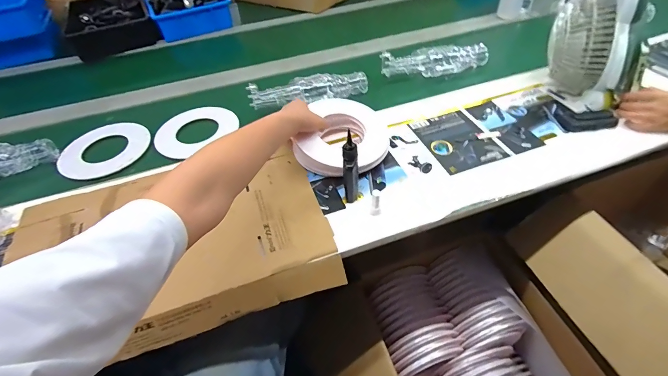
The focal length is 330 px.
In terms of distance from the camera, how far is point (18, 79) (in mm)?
1082

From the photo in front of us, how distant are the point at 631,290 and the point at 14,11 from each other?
1757 millimetres

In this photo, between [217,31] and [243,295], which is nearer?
[243,295]

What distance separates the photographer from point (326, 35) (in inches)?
50.52

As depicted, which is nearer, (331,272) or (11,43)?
(331,272)

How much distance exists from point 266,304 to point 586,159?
26.13 inches

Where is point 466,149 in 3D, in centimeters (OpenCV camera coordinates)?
(27.9, -8.1, 68.7)

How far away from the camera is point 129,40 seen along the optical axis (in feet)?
3.685

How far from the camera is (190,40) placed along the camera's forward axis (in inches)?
47.07

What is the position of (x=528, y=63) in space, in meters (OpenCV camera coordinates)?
(0.637, -0.409, 1.071)

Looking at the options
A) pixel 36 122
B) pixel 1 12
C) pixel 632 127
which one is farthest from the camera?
pixel 1 12

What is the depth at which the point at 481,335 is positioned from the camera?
813mm

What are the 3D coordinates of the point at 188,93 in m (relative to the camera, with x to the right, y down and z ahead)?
(-0.413, -0.267, 0.925)

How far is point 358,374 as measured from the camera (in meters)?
0.763

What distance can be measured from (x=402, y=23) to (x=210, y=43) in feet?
2.557

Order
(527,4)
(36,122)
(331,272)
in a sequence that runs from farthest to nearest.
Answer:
1. (527,4)
2. (36,122)
3. (331,272)

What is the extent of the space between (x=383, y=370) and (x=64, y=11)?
1643 mm

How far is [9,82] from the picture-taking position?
42.42 inches

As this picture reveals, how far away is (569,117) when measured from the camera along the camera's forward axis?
2.417 ft

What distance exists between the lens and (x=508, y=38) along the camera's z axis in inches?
43.72

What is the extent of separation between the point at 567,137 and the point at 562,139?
1.5cm

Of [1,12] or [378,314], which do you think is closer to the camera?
[378,314]

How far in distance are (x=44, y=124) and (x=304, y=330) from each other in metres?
0.878
